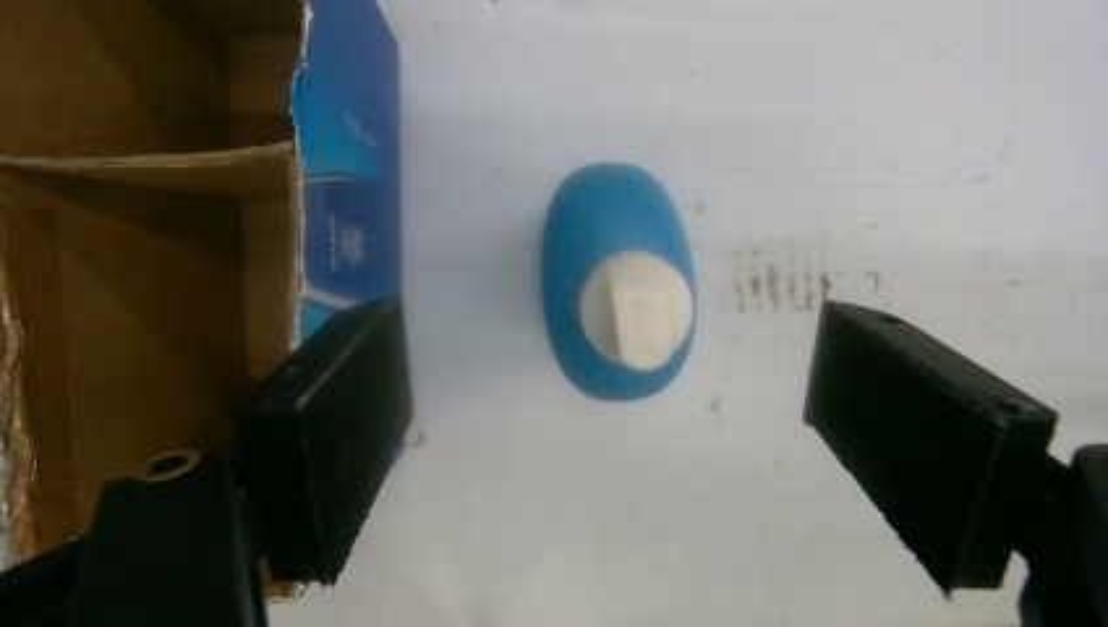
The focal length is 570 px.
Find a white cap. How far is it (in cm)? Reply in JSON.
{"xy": [636, 296], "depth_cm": 15.8}
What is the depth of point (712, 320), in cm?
35.9
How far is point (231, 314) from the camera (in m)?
0.32
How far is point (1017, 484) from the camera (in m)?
0.07
